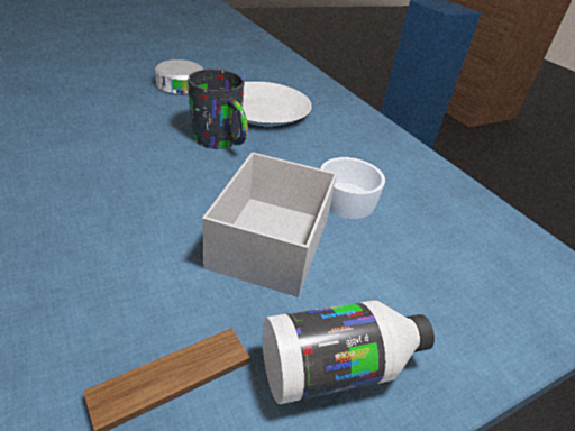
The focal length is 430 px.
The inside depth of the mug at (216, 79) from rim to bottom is 3.3 in.
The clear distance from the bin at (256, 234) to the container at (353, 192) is 0.5 in.
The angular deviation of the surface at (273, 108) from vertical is 90°.
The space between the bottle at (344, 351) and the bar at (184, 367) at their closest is 0.5 in.
